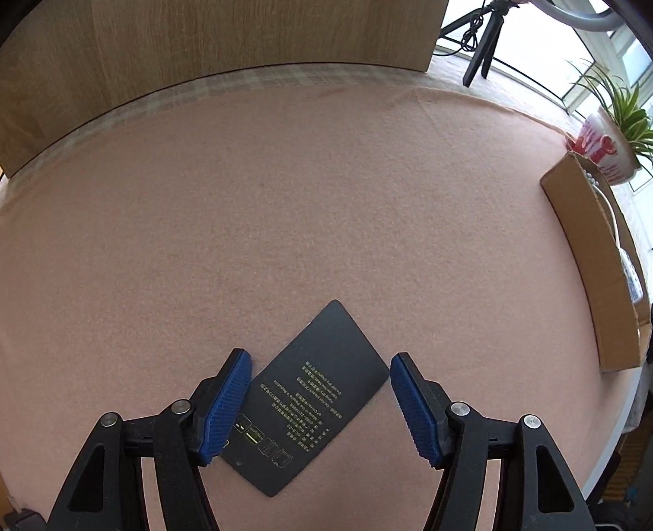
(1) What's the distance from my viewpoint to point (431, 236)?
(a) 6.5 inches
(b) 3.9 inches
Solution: a
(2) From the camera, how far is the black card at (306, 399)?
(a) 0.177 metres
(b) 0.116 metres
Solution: b
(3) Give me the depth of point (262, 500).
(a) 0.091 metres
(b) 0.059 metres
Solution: a
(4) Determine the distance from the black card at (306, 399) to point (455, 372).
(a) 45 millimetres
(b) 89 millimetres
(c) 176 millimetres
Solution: b
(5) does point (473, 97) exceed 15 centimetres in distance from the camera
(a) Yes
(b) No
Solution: a
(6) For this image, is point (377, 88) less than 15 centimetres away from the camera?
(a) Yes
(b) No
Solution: b
